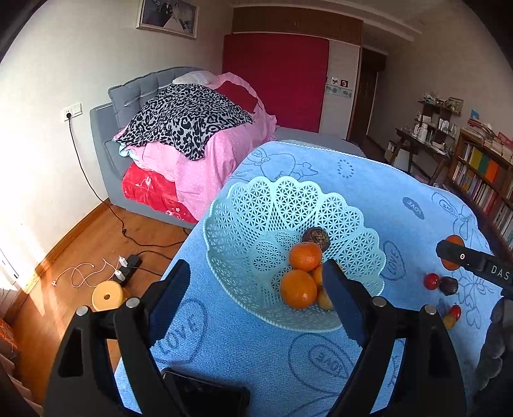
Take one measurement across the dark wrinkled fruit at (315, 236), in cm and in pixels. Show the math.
Actual size ≈ 3.9 cm
Edges: (304, 231), (330, 244)
Apparent size = √((330 - 304)² + (244 - 231)²) = 29 px
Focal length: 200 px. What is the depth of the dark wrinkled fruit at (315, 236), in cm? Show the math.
Distance = focal length · actual size / apparent size = 200 · 3.9 / 29 = 26.9 cm
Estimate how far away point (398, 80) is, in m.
2.656
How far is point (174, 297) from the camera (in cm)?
8.5
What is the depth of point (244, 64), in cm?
275.3
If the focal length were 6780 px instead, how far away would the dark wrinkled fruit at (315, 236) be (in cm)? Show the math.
Distance = focal length · actual size / apparent size = 6780 · 3.9 / 29 = 911.8 cm
